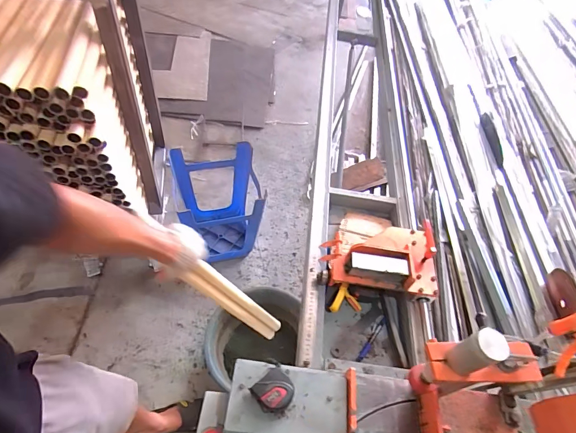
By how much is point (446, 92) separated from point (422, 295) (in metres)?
1.967

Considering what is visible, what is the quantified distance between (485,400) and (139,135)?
1.052 metres

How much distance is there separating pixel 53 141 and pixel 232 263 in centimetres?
95.5

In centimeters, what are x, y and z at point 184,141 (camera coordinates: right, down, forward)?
(-57.4, -41.4, 192.8)

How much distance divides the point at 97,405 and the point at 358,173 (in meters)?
1.626

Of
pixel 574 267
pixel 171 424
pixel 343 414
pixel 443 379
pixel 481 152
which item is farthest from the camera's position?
pixel 481 152

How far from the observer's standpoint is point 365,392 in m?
0.648

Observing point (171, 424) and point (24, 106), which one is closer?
point (24, 106)

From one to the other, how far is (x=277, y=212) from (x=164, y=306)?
0.694 meters

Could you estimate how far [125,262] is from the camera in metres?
1.432

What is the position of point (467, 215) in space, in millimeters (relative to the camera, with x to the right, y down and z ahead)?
(883, -7, 1717)

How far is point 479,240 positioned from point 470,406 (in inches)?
45.21

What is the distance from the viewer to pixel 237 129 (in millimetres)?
2094

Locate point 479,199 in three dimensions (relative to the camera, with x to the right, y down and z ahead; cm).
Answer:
(96.2, -8.4, 175.5)

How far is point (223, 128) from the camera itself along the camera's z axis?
6.869ft

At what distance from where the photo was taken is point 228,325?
4.357 feet

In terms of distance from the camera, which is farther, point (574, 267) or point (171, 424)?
point (574, 267)

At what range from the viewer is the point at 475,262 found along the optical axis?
1546 millimetres

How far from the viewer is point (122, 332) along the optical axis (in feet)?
4.378

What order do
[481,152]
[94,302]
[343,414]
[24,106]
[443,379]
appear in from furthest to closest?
1. [481,152]
2. [94,302]
3. [24,106]
4. [343,414]
5. [443,379]

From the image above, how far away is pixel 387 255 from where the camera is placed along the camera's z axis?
2.590ft

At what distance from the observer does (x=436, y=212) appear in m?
1.750

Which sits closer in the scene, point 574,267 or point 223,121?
point 574,267
